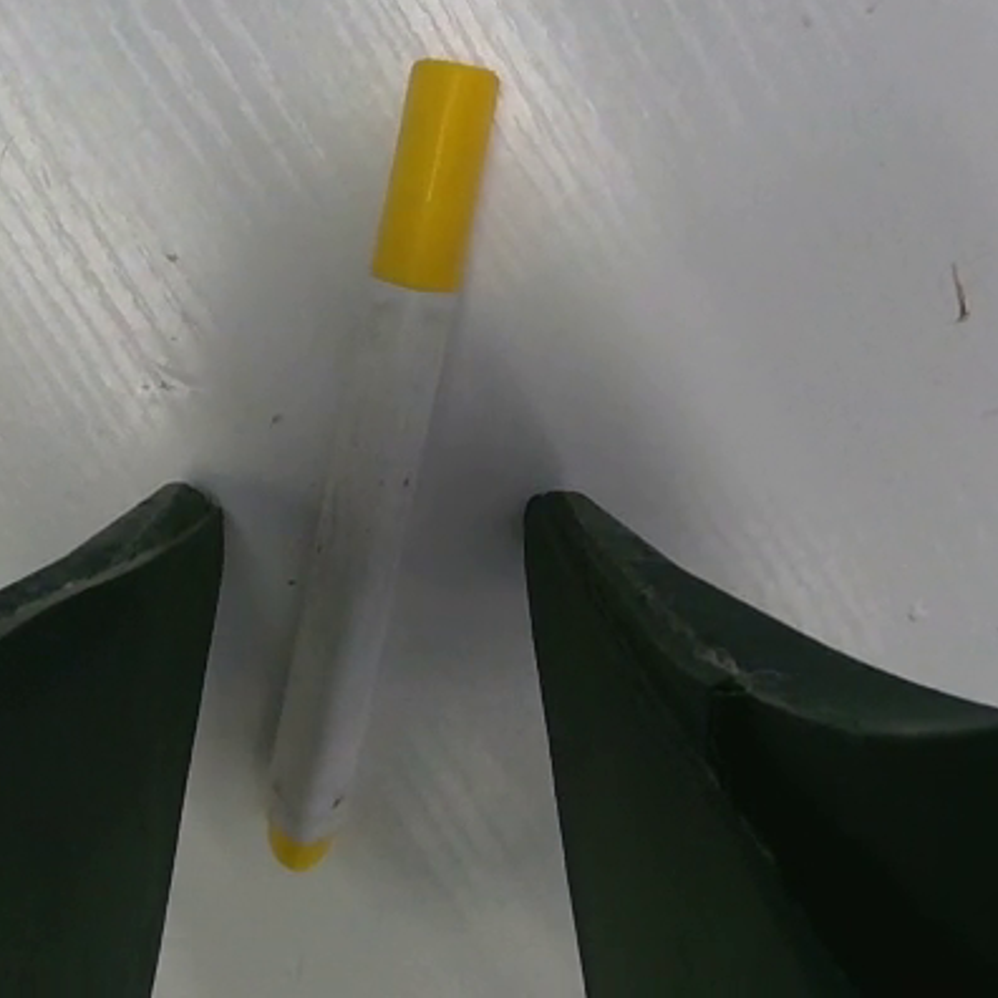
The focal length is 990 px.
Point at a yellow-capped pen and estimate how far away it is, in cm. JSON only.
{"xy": [419, 265], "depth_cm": 13.5}
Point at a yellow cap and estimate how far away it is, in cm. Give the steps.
Position in the image: (452, 97)
Endpoints: (414, 289), (457, 63)
Apparent size = √((457 - 414)² + (289 - 63)²) = 230 px
True size ≈ 3.1 cm
Depth = focal length · true size / apparent size = 990 · 3.1 / 230 = 13.3 cm
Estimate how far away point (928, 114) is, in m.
0.139
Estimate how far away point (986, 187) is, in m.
0.140
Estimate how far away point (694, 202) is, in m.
0.141
